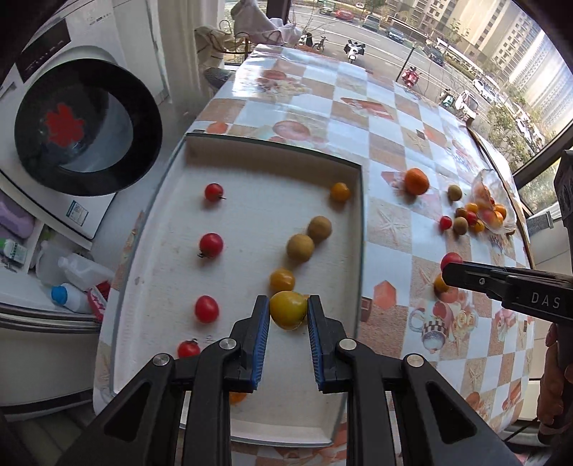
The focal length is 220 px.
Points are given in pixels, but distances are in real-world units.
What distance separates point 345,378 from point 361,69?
22.20 inches

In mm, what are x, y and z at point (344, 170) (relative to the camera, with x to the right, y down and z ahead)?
(65, -87, 242)

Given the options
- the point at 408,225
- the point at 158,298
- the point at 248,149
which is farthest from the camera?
the point at 408,225

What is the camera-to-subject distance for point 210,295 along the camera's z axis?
194mm

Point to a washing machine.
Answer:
(86, 133)

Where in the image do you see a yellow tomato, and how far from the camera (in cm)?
[288, 309], 11.4 cm

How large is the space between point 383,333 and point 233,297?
160 mm

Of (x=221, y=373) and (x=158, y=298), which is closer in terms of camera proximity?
(x=221, y=373)

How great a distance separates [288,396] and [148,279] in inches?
7.03

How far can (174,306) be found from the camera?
185mm

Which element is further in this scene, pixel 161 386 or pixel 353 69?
pixel 353 69

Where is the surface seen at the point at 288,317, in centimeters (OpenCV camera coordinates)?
(0.0, 3.9, 11.3)

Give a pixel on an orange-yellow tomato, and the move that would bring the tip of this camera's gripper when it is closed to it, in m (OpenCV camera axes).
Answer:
(282, 280), offset (-0.005, -0.005, 0.059)

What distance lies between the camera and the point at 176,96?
2.805ft

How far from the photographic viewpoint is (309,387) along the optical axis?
179 millimetres

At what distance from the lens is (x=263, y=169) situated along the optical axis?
248mm

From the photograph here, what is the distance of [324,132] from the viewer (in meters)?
0.288

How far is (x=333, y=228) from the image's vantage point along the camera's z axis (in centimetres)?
23.6

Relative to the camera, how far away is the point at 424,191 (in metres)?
0.256

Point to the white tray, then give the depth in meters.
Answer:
[251,151], 0.235 meters

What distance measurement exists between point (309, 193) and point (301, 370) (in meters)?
0.188
